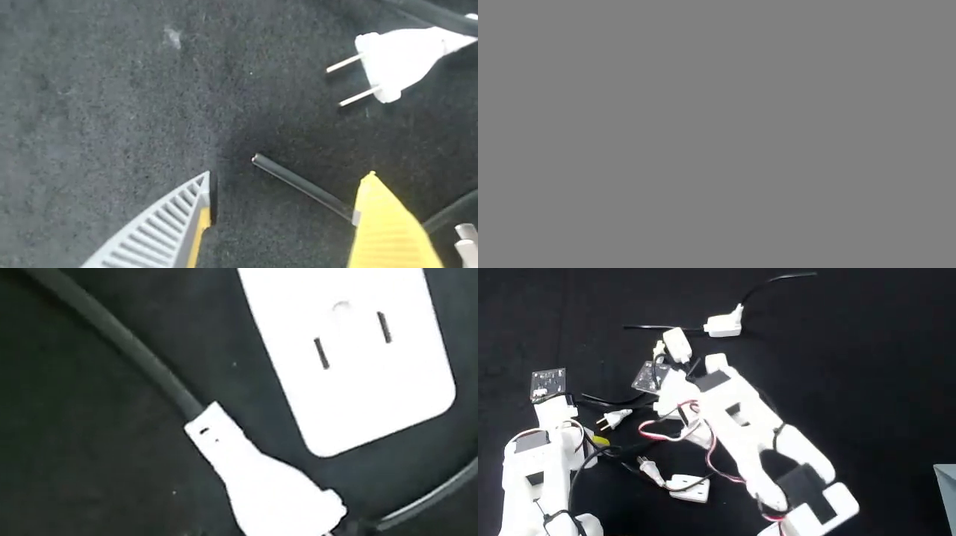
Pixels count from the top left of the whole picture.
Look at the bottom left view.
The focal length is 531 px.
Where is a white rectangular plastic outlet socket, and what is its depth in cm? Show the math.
Pixel: (340, 320)
Edges: (261, 336), (425, 283)
Apparent size = √((425 - 261)² + (336 - 283)²) = 172 px
Actual size ≈ 3.3 cm
Depth = focal length · actual size / apparent size = 531 · 3.3 / 172 = 10.2 cm
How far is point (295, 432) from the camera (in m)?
0.131
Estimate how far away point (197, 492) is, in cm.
13.6
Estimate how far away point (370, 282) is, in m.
0.100
